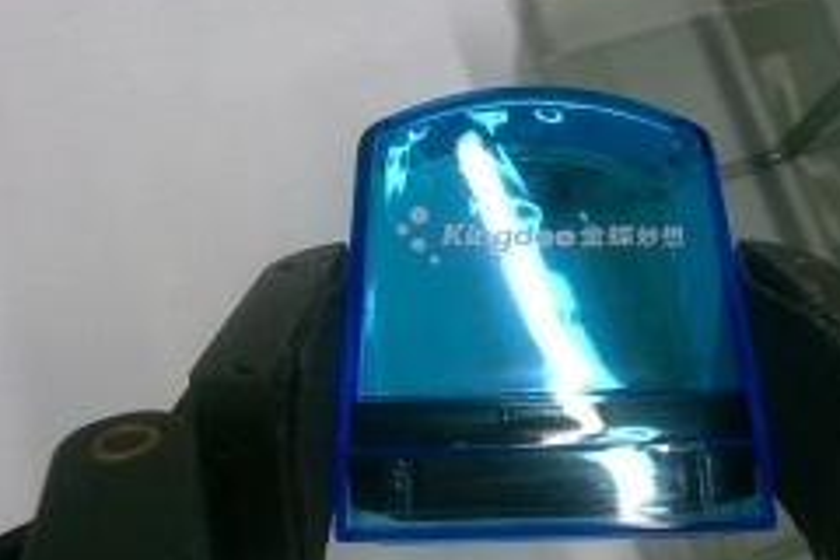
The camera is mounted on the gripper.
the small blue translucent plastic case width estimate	47 millimeters
